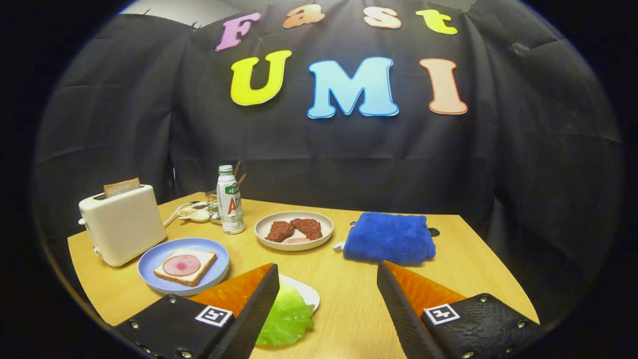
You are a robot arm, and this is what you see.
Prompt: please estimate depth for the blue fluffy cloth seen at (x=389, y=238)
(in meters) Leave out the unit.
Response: 0.350

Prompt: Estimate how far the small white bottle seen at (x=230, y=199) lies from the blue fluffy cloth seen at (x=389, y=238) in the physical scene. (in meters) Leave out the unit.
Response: 0.386

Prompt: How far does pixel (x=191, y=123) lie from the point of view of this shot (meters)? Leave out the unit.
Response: 0.932

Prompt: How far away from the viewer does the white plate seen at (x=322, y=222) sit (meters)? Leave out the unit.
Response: 0.531

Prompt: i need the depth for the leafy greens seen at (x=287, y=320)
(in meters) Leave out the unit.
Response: 0.183

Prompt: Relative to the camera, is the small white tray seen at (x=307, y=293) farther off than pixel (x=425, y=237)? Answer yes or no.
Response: no

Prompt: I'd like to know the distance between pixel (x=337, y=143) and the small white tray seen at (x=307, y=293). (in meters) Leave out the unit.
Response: 0.612

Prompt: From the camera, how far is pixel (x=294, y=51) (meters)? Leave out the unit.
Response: 0.749

